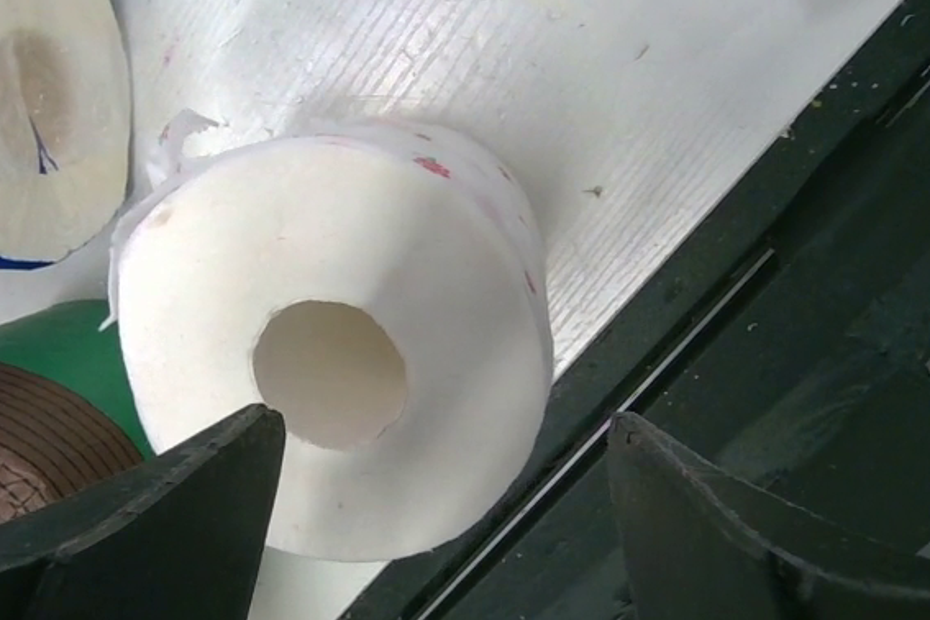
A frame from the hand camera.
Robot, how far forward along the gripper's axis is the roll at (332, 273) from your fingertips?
Around 2.8 cm
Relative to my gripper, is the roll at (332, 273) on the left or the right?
Left
